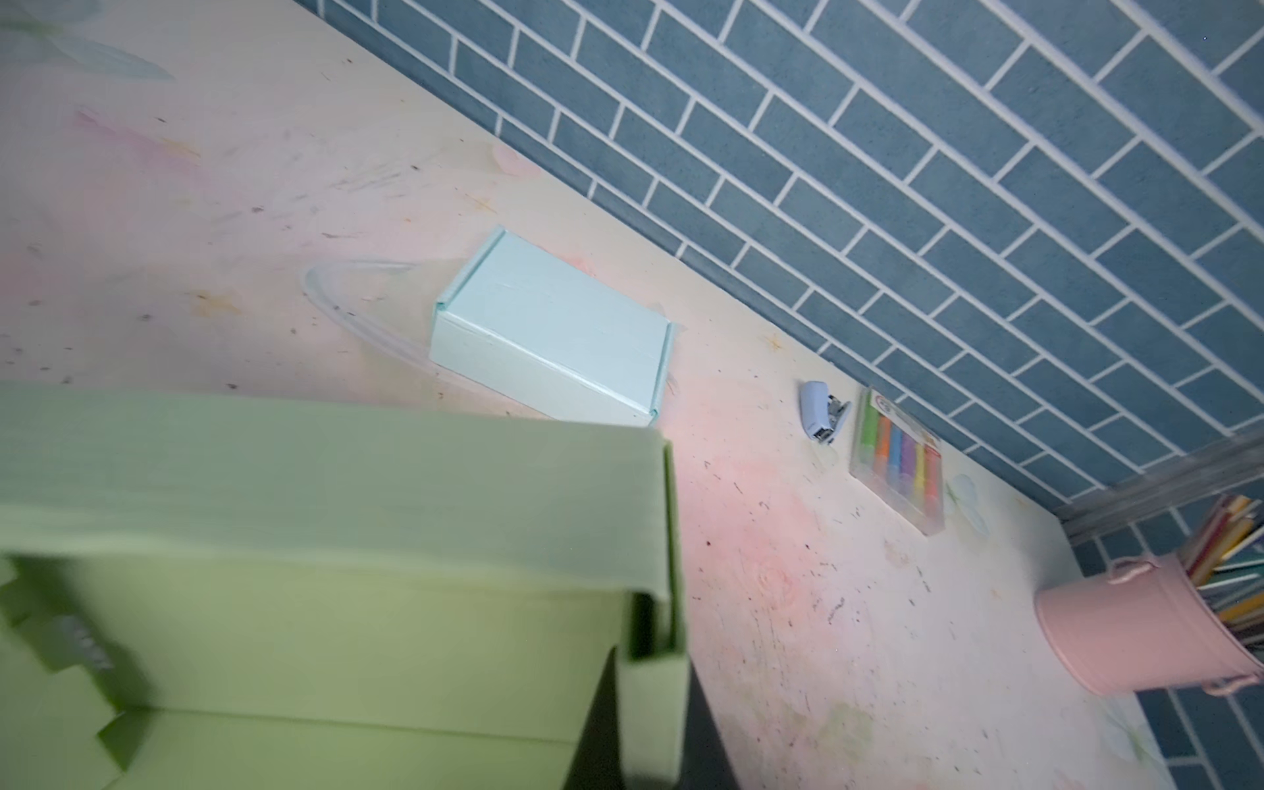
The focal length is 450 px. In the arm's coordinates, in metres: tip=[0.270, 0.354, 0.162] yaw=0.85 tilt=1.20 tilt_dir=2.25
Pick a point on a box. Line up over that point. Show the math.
Box: pixel (546, 336)
Going straight down, the gripper lands at: (497, 747)
Offset right in the image ≈ -0.017 m (measured in the arm's xy plane; from this camera angle, the point appears right of the landing spot)
Offset up in the image ≈ 0.206 m
Image right, in the arm's axes = (cos(yaw), sin(yaw)) = (cos(0.85), sin(0.85)) = (0.660, 0.751)
Image up, in the arm's axes = (-sin(yaw), cos(yaw)) = (-0.751, 0.660)
Move = offset right × image right + offset up × image up = -0.017 × (0.660, 0.751) + 0.206 × (-0.751, 0.660) = (-0.166, 0.123) m
Goal = tip + move = (0.270, 0.354) + (-0.166, 0.123) = (0.104, 0.477) m
Distance to move = √((-0.166)² + 0.123²) = 0.207 m
Lined up to begin with (within 0.02 m)? 0.207 ≥ 0.02, so no
